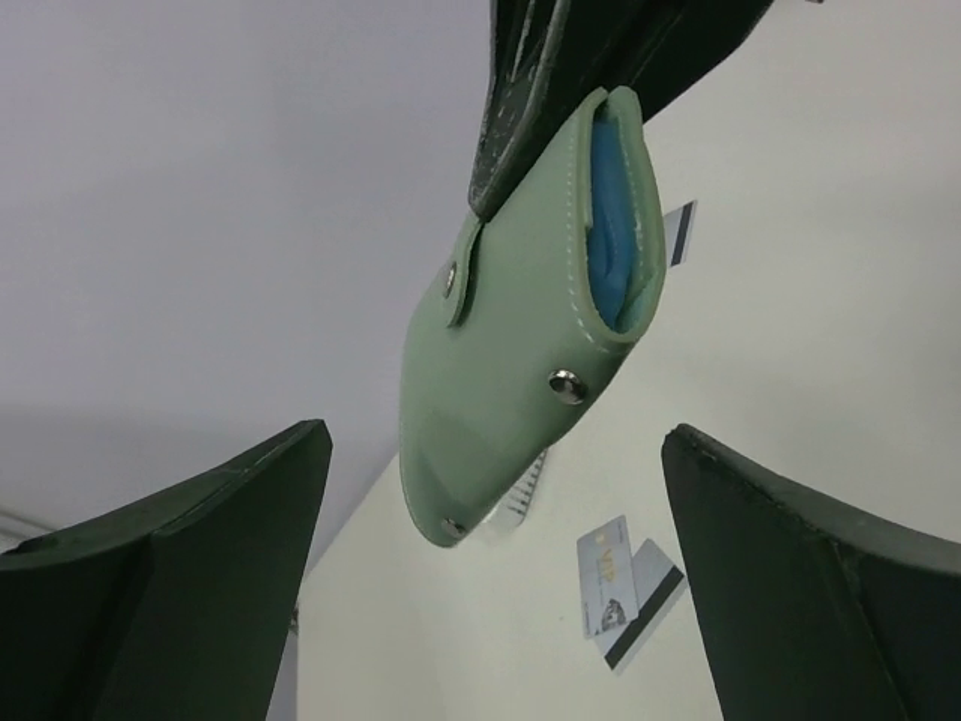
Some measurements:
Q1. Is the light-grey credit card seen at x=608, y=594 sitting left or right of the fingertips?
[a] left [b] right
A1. b

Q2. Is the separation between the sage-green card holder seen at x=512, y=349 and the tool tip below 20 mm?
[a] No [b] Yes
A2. a

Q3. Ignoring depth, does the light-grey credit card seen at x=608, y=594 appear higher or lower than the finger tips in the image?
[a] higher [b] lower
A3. b

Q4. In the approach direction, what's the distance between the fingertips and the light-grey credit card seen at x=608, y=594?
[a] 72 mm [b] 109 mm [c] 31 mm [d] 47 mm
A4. a

